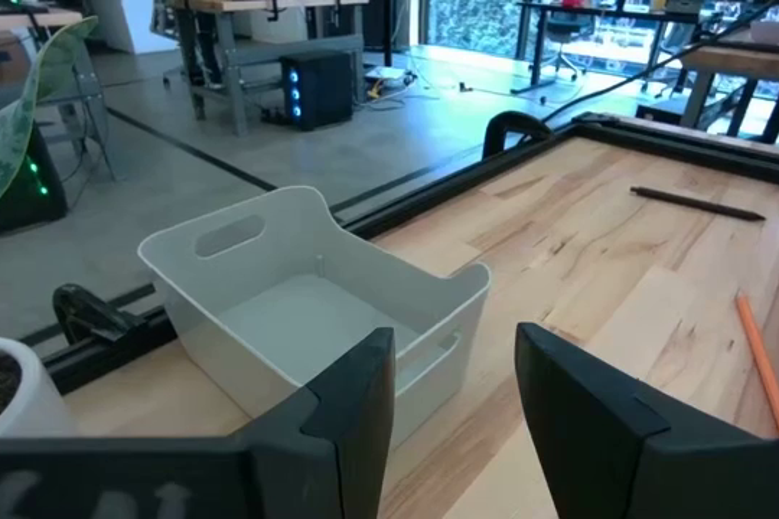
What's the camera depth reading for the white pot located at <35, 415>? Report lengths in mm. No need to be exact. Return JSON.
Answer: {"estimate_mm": 199}
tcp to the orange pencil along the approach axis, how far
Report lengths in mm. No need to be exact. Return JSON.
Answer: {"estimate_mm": 174}
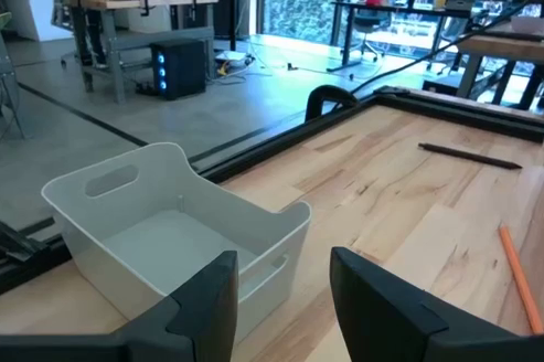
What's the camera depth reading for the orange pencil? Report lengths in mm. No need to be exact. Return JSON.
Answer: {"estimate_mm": 324}
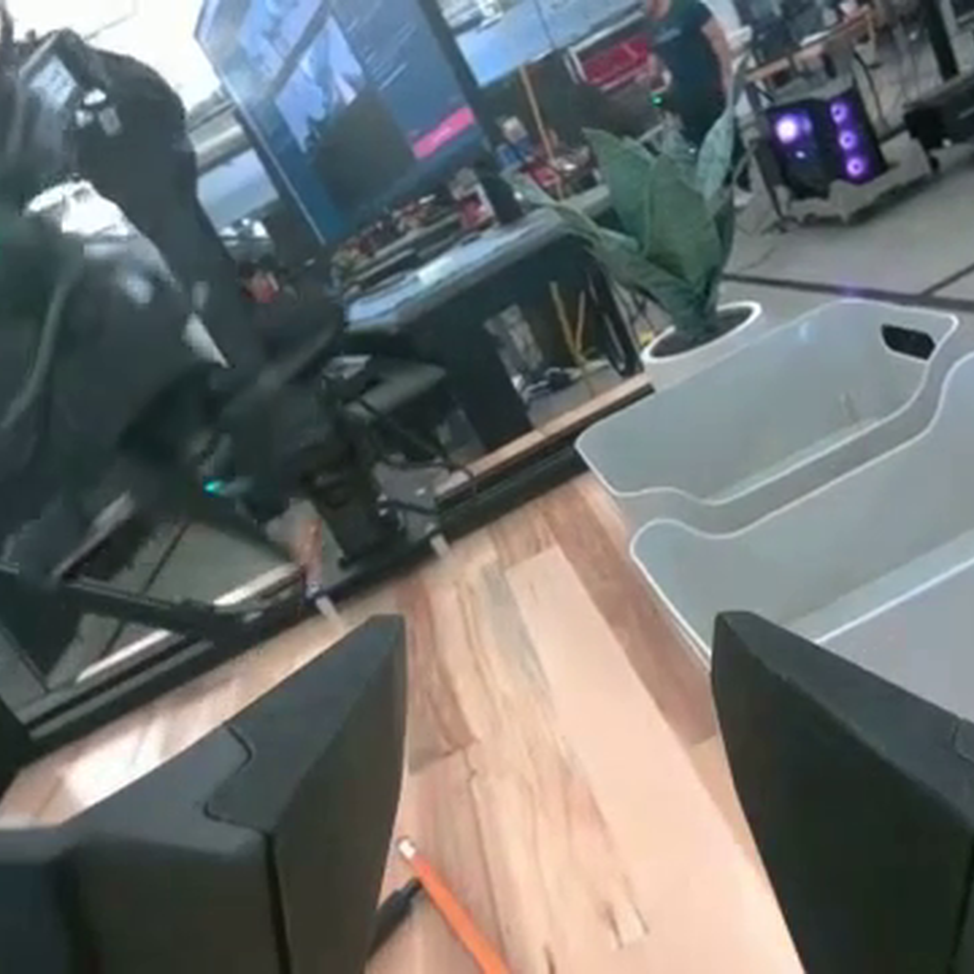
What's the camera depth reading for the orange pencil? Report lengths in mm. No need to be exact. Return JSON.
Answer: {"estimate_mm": 359}
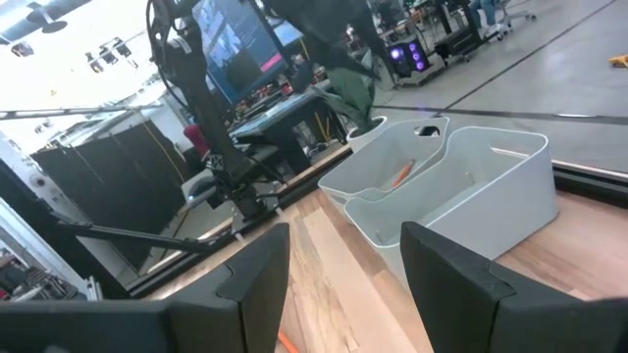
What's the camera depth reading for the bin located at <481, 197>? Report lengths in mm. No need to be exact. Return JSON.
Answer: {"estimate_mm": 283}
